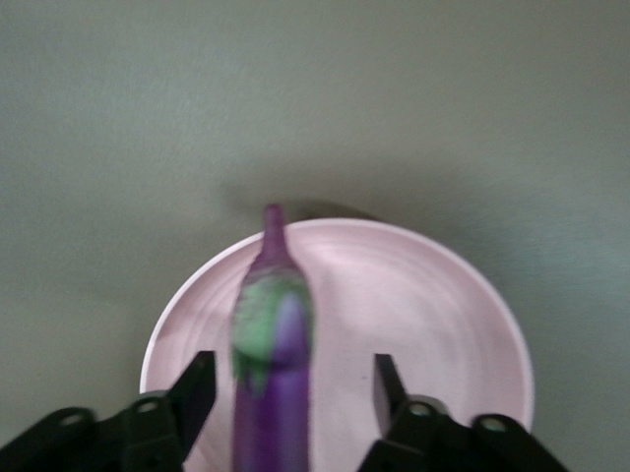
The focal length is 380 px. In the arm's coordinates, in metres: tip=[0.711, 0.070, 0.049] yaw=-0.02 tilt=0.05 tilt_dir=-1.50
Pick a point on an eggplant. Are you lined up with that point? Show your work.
Eggplant: at (276, 354)
Spot straight below the gripper: (294, 384)
Error right in the image ~ -0.006 m
Error up in the image ~ 0.019 m
Image right, in the arm's axes = (cos(yaw), sin(yaw)) = (cos(-0.02), sin(-0.02)) = (1.000, -0.020)
Image up, in the arm's axes = (-sin(yaw), cos(yaw)) = (0.020, 1.000)
Move = error right * image right + error up * image up = -0.006 * (1.000, -0.020) + 0.019 * (0.020, 1.000) = (-0.006, 0.019) m
Target = tip + move = (0.711, 0.070) + (-0.006, 0.019) = (0.705, 0.089) m
Distance to move = sqrt((-0.006)**2 + 0.019**2) = 0.01992 m
Lined up (within 0.02 m)? 0.01992 < 0.02, so yes
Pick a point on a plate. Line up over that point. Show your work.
Plate: at (423, 305)
Spot straight below the gripper: (294, 384)
Error right in the image ~ 0.067 m
Error up in the image ~ 0.021 m
Image right, in the arm's axes = (cos(yaw), sin(yaw)) = (cos(-0.02), sin(-0.02)) = (1.000, -0.020)
Image up, in the arm's axes = (-sin(yaw), cos(yaw)) = (0.020, 1.000)
Move = error right * image right + error up * image up = 0.067 * (1.000, -0.020) + 0.021 * (0.020, 1.000) = (0.067, 0.020) m
Target = tip + move = (0.711, 0.070) + (0.067, 0.020) = (0.778, 0.090) m
Distance to move = sqrt(0.067**2 + 0.020**2) = 0.070 m
Lined up before the move (within 0.02 m)? 0.070 >= 0.02, so no
